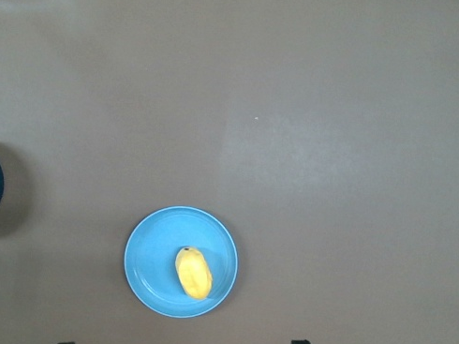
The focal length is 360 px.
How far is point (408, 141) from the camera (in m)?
0.62
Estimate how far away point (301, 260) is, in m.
0.65
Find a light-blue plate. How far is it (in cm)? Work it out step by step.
Location: (170, 230)
Endpoints: (125, 261), (237, 261)
Size in pixels = 237 - 125 = 112 px
Real size ≈ 19.8 cm
Distance from the camera = focal length · real size / size in pixels = 360 · 19.8 / 112 = 63.6 cm
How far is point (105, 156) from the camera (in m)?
0.64
